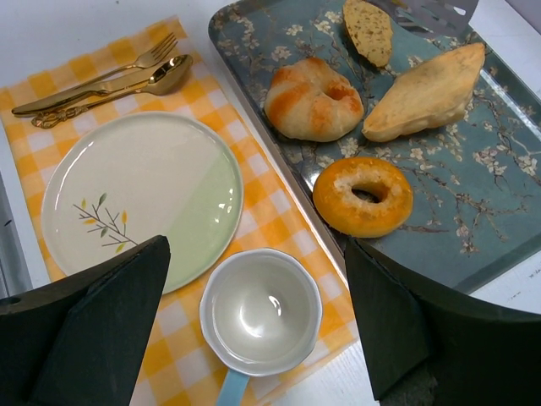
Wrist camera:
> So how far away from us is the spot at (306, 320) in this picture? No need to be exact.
Approximately 23 cm.
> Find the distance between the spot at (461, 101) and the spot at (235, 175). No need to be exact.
Approximately 25 cm.
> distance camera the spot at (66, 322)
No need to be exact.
Approximately 7 cm.
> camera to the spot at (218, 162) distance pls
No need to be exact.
Approximately 37 cm.
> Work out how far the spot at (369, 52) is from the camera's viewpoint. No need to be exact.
Approximately 41 cm.
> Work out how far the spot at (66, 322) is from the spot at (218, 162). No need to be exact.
Approximately 31 cm.
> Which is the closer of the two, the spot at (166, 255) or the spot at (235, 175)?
The spot at (166, 255).
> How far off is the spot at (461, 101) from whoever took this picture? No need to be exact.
Approximately 34 cm.
